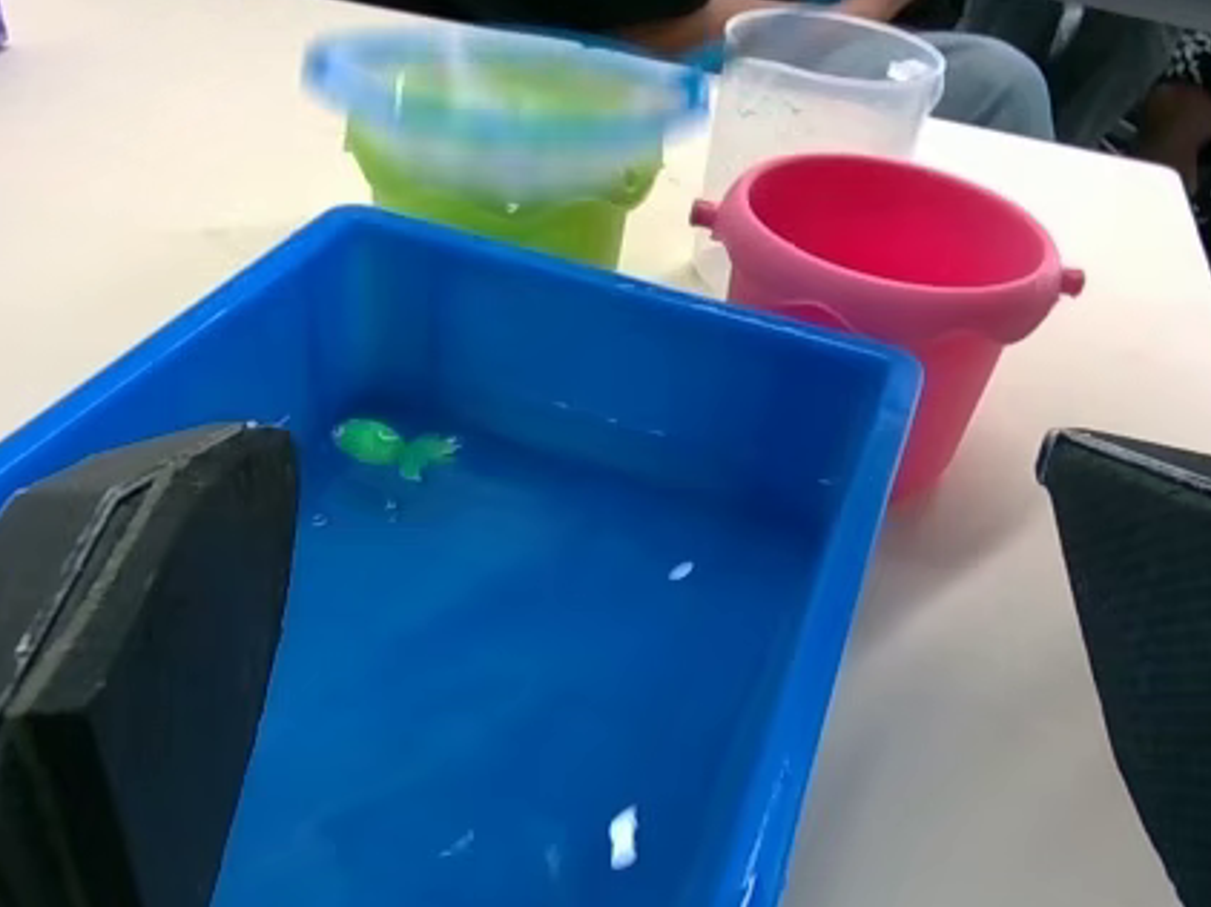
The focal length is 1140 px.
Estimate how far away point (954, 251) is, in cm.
39.0
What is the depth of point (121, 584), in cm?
6.3
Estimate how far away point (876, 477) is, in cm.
26.3
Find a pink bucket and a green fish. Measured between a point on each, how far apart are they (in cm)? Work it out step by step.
Pink bucket: at (893, 251), depth ≈ 40.2 cm
Green fish: at (365, 437), depth ≈ 35.9 cm
Difference across the image ≈ 19.2 cm
Depth difference = 40.2 − 35.9 = 4.3 cm
Total distance = √(difference across the image² + depth difference²) = √(19.2² + 4.3²) = 19.7 cm
